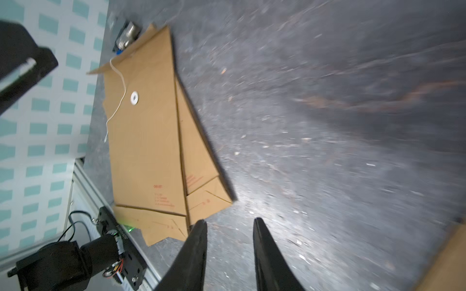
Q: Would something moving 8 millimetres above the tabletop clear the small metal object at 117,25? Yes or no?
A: no
